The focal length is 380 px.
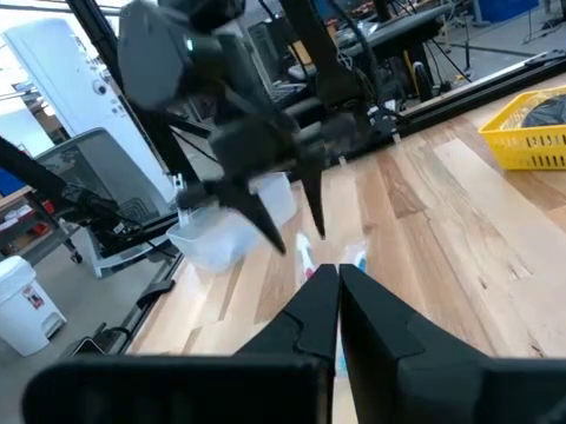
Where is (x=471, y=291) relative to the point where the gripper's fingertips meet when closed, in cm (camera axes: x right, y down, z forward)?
(14.0, 4.7, 19.9)

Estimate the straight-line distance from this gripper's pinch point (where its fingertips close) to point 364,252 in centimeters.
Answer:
33.0

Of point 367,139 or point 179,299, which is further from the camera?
point 367,139

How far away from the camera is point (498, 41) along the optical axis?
3818mm

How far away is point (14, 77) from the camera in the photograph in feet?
12.462

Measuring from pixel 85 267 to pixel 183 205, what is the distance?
3833mm

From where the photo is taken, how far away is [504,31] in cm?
413.5

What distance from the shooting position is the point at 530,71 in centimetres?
66.7

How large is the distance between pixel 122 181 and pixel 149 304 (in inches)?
62.68

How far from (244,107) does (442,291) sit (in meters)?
0.233

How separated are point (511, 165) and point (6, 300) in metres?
2.988

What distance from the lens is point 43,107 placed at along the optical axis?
3906 mm

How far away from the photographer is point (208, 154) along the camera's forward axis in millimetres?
800

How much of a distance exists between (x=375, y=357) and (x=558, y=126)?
403 mm

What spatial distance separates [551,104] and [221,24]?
0.356 m

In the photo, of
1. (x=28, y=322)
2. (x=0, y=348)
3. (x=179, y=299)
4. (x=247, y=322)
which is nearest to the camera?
(x=247, y=322)

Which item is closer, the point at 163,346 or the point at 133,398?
the point at 133,398

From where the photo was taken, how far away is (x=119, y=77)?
70.0 centimetres

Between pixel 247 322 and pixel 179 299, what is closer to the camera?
pixel 247 322

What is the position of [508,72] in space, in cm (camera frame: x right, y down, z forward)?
(42.8, -26.5, 70.0)

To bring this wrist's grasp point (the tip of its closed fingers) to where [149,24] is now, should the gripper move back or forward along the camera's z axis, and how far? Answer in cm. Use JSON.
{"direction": "forward", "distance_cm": 16.8}

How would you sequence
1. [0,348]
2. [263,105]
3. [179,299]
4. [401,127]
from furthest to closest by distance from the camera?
[0,348] → [401,127] → [179,299] → [263,105]

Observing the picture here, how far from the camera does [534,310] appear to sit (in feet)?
0.868

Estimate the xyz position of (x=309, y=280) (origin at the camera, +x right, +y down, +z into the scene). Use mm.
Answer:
(6, 17, 91)

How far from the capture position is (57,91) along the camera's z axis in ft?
11.596

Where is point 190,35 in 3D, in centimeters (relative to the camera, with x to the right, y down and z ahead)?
(-6.9, -13.2, 28.8)

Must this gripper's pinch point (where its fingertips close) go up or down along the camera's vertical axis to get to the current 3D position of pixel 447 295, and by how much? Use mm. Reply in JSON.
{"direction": "down", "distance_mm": 52}
